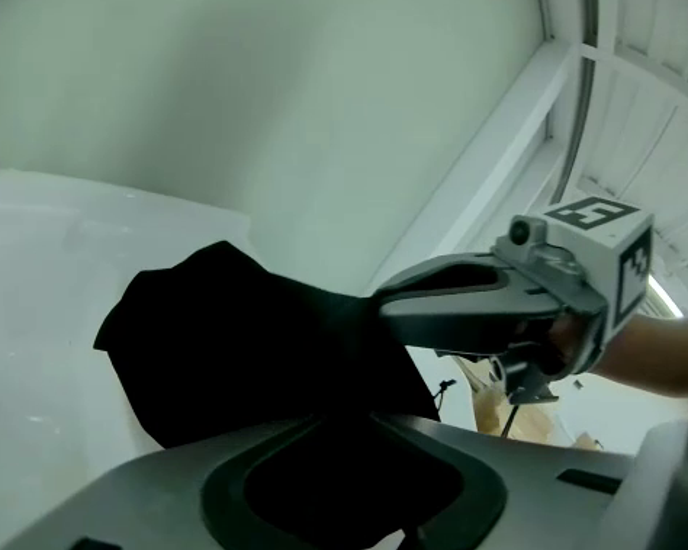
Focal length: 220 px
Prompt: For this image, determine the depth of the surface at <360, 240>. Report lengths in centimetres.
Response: Estimated at 91.0 centimetres.

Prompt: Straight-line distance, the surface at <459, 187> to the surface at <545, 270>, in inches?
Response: It comes to 39.8 inches.

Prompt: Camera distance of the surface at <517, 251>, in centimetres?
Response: The camera is 13.4 centimetres from the surface at <517, 251>.

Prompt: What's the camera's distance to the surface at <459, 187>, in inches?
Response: 37.0 inches, roughly.

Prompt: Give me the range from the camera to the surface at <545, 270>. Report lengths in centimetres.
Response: 10.9 centimetres from the camera.

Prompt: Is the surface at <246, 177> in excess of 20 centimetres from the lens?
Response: Yes

